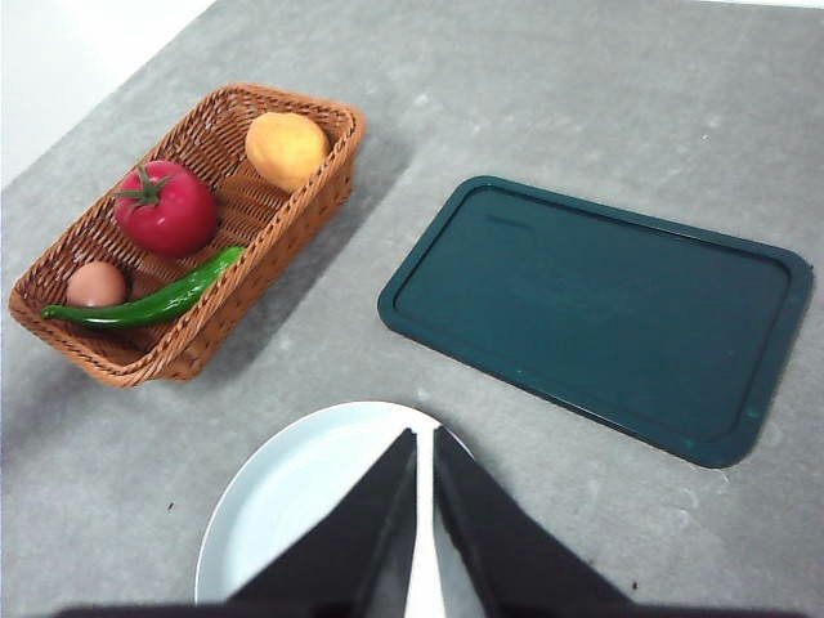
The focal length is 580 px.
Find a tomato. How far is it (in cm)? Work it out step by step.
Location: (165, 209)
Edge pixels: (136, 244), (196, 175)
Size in pixels = sqrt((196 - 136)^2 + (244 - 175)^2) = 91 px
True size ≈ 7.8 cm
Distance from the camera = focal length * true size / size in pixels = 580 * 7.8 / 91 = 49.7 cm
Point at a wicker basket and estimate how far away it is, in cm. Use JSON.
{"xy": [304, 206], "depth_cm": 45.4}
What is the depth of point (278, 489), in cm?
38.1
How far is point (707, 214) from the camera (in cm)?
42.5
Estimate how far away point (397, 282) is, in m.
0.453
